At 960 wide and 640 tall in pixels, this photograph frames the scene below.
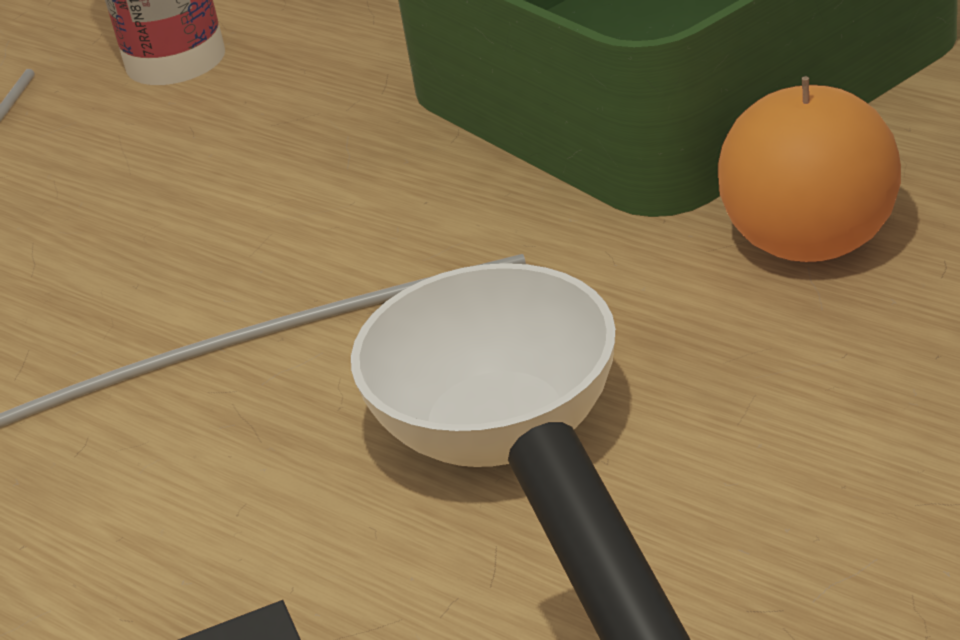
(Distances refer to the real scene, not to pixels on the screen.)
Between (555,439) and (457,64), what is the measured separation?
0.993 feet

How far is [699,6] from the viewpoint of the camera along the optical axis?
867mm

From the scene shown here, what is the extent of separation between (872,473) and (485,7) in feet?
0.867

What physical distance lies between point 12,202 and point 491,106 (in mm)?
220

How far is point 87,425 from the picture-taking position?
68.4 cm

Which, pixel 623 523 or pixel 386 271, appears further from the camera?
pixel 386 271

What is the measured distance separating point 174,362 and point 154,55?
0.745 ft

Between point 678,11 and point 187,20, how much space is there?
234 mm

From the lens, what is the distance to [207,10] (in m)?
0.881

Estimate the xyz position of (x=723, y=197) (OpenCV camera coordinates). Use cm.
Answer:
(9.2, -4.6, 69.2)

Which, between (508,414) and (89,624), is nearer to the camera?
(89,624)

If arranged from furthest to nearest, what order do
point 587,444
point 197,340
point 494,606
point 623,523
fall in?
point 197,340 > point 587,444 > point 494,606 > point 623,523

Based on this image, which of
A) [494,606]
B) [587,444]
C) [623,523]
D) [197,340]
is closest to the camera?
[623,523]

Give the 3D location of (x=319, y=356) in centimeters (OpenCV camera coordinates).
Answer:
(-6.1, 1.4, 69.7)

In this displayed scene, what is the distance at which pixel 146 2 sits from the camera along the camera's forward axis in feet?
2.820

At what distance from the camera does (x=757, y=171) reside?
66.9 cm

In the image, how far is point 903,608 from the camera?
557 mm

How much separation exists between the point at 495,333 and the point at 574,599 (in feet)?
0.415

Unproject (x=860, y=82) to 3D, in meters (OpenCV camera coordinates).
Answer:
(0.161, -0.101, 0.775)

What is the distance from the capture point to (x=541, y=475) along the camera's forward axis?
52.1 centimetres

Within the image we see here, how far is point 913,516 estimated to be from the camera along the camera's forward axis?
587 millimetres

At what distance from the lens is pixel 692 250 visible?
71.8cm
